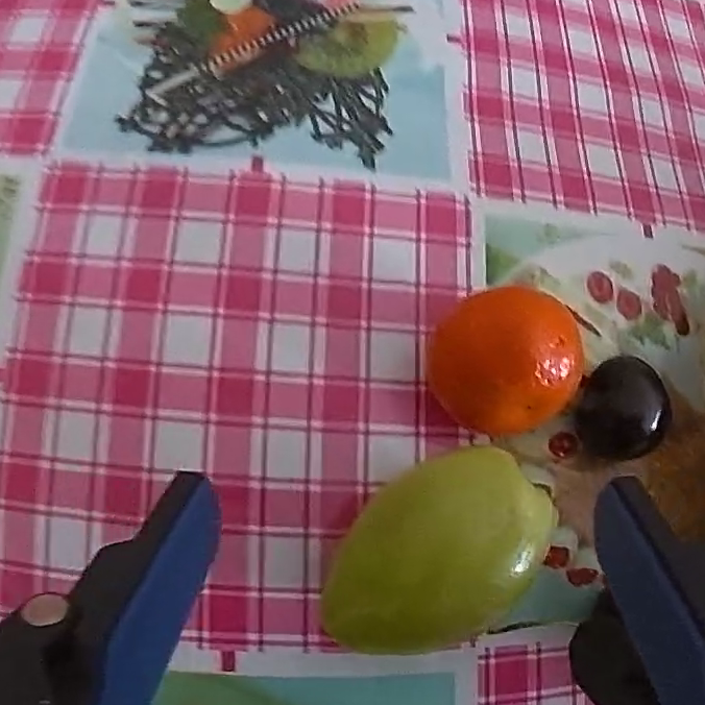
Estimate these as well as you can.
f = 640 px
Query: In this photo, which way should my eyes move to go from the small dark fruit @ <625, 411> to the green fruit @ <451, 542>, left or right?
Result: Left.
Query: Suppose the frame were flipped horizontally; would the green fruit @ <451, 542> then be rightward of the small dark fruit @ <625, 411>?
Result: Yes.
